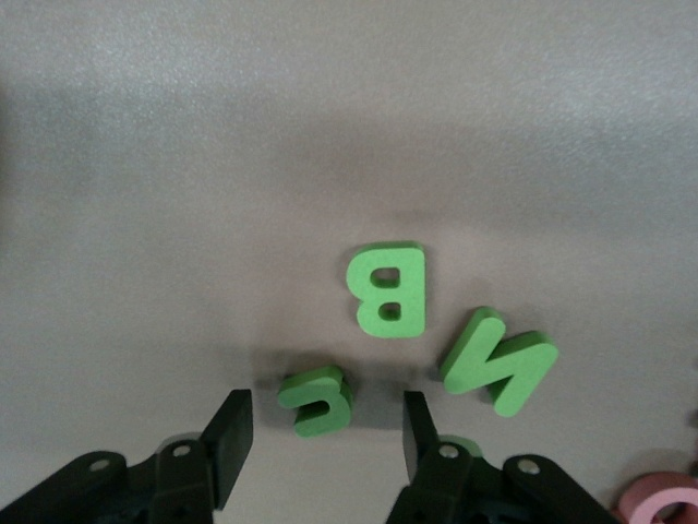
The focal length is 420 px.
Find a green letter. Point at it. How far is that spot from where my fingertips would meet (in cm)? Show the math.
Where the fingertips would meet: at (325, 426), depth ≈ 16.4 cm
Green letter: at (390, 311), depth ≈ 14.4 cm
Forward = object depth − fingertip depth = 14.4 − 16.4 = -2.0 cm
Right of the fingertips ≈ 2.3 cm
Down from the fingertips ≈ -4.7 cm
Distance = √(forward² + right² + down²) = √((-2.0)² + 2.3² + (-4.7)²) = 5.6 cm
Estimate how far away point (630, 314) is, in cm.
14.3
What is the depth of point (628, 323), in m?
0.144
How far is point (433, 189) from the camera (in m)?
0.133
